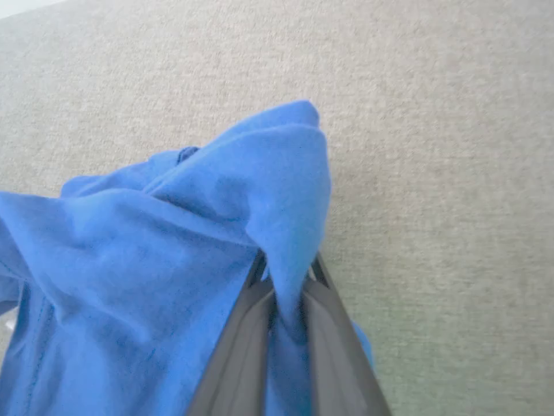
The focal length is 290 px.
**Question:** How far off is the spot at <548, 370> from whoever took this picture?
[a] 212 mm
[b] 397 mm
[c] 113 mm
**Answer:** c

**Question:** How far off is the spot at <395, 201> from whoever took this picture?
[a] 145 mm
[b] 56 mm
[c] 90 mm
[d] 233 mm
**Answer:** a

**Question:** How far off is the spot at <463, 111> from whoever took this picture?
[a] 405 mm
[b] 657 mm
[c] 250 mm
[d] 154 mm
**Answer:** d

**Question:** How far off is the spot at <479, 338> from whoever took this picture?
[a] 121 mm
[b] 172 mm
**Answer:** a

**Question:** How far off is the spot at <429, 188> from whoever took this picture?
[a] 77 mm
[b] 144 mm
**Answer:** b

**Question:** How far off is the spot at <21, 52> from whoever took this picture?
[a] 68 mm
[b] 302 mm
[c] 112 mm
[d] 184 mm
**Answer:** b

